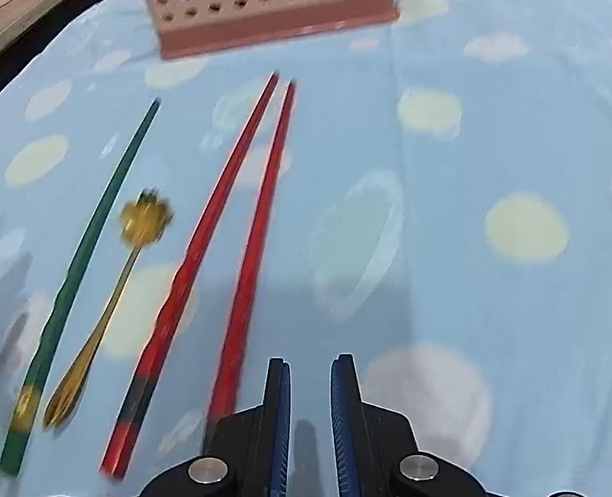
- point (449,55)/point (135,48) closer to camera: point (449,55)
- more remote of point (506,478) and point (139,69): point (139,69)
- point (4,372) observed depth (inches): 7.4
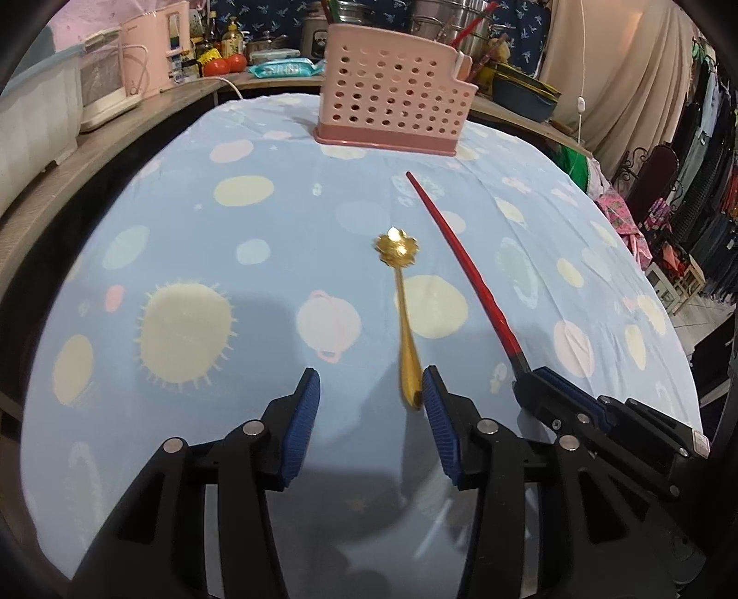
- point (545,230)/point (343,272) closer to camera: point (343,272)
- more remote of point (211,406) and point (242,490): point (211,406)
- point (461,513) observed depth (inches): 3.9
